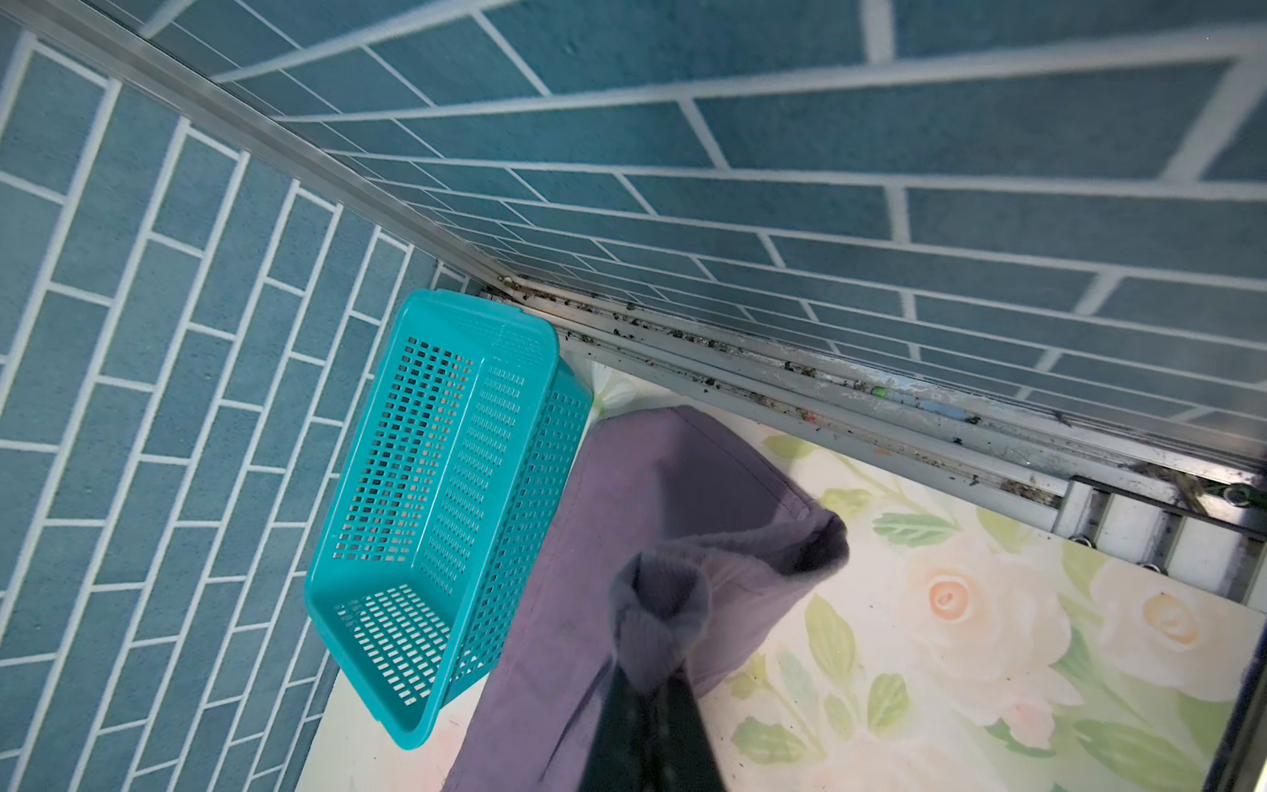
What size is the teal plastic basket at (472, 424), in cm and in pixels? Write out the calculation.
True size ≈ 36.0 cm
Edges: (371, 711), (513, 307)
Apparent size = √((513 - 371)² + (711 - 307)²) = 428 px
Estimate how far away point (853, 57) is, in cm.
11.0
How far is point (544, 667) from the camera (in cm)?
42.7
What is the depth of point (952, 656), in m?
0.278
